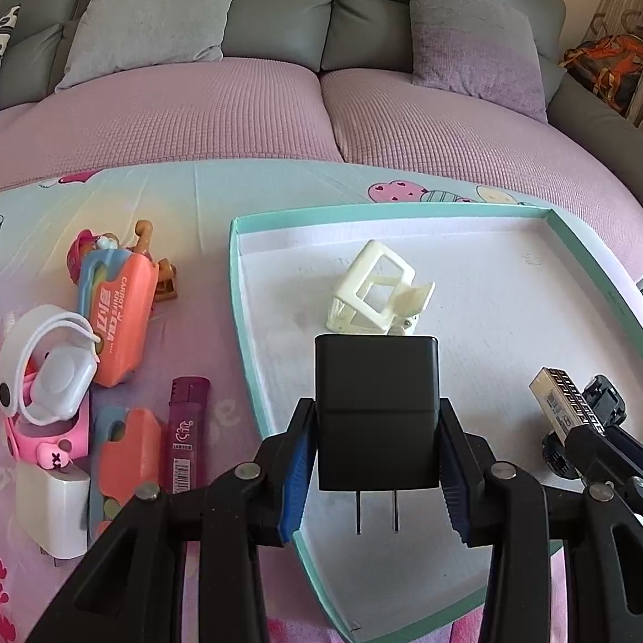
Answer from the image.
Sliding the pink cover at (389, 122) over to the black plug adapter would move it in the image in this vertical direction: down.
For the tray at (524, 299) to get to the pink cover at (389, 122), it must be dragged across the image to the left.
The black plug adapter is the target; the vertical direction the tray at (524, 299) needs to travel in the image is down.
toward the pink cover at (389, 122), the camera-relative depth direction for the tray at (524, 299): farther
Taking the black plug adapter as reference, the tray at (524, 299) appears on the right side in the photo.
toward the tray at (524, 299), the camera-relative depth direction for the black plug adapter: farther
